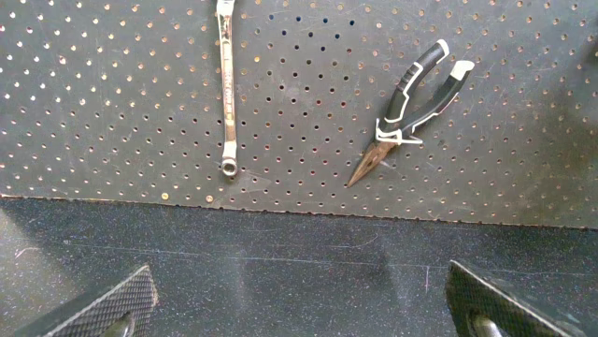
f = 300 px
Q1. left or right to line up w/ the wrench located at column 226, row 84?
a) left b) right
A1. a)

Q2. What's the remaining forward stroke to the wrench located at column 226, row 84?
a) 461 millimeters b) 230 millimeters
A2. b)

